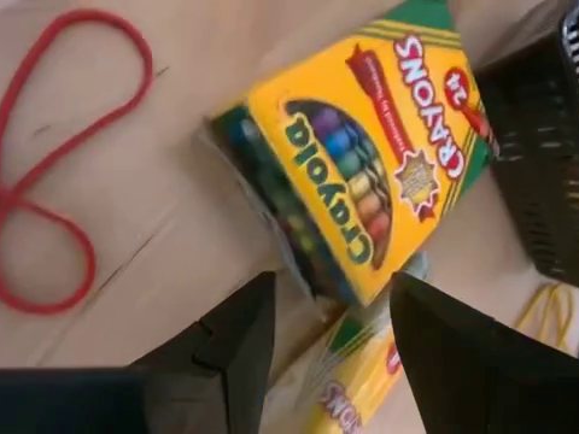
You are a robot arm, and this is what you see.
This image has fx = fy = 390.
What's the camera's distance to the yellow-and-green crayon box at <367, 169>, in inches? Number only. 4.8
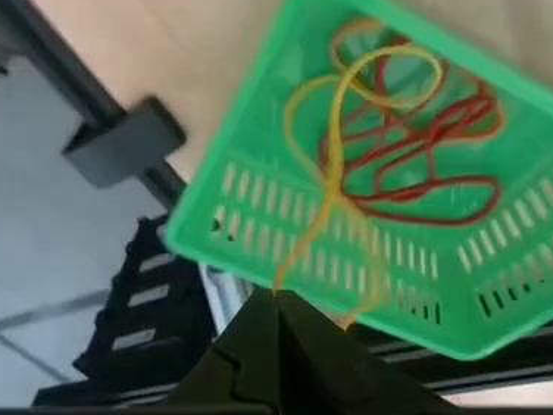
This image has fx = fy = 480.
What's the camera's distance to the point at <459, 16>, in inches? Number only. 7.0
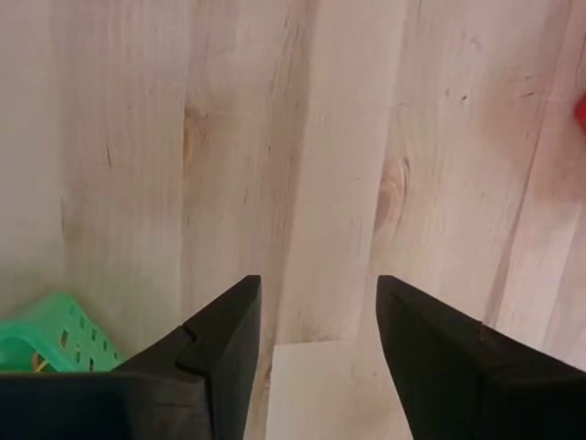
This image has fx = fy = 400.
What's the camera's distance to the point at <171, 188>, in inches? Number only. 6.4
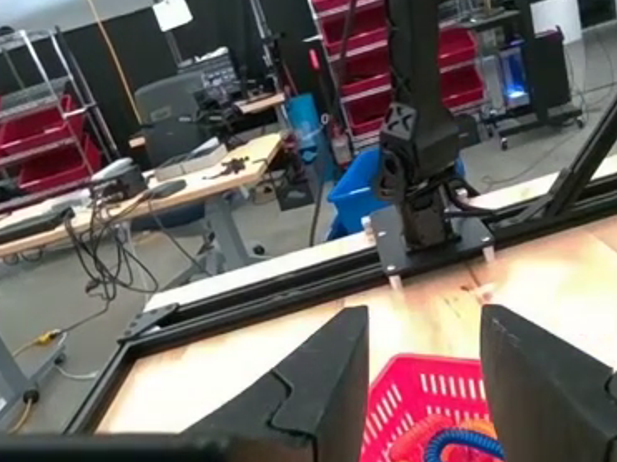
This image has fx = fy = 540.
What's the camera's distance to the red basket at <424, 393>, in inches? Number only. 14.0
